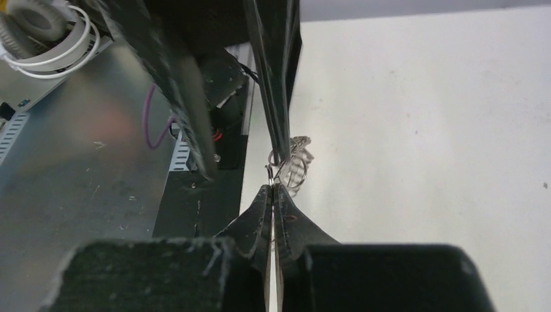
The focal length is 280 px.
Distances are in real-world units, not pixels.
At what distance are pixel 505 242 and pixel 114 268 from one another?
0.456 metres

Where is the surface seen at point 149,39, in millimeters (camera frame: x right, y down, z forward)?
(-54, -50, 118)

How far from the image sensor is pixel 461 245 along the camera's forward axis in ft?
1.172

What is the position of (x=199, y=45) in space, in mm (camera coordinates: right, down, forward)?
(-42, -62, 155)

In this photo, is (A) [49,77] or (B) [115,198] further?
(A) [49,77]

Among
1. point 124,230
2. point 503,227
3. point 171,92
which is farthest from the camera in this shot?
point 124,230

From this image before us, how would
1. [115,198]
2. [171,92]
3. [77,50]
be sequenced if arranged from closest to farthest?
[171,92] < [115,198] < [77,50]

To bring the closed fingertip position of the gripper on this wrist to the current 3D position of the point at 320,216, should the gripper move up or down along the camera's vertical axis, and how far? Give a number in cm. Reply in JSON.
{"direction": "down", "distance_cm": 6.5}

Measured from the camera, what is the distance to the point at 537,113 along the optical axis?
435 millimetres

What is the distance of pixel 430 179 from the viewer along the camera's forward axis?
40.5cm

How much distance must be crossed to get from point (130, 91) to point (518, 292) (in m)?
0.701

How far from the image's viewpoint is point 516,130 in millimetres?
424

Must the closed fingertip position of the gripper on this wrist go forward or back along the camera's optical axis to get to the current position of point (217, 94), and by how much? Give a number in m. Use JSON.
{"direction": "forward", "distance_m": 0.249}

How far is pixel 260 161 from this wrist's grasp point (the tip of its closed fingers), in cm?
30.3

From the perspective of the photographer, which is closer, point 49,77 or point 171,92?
point 171,92

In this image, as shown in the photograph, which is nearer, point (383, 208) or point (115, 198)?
point (383, 208)

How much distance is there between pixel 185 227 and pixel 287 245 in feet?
1.232

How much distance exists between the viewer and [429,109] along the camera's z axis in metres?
0.462

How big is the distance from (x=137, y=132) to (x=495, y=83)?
0.637 m

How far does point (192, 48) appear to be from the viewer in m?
0.155

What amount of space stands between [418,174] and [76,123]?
62.6 centimetres

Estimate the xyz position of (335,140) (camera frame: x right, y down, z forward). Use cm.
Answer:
(9.7, -2.9, 45.5)

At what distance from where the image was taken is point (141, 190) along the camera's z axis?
1.493 ft

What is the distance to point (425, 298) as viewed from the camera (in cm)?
2.9

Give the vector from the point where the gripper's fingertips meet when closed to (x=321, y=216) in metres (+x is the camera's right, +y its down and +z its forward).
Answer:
(0.066, 0.065, 0.248)

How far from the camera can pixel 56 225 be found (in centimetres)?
44.4

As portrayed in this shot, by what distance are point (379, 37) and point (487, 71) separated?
7.88 inches
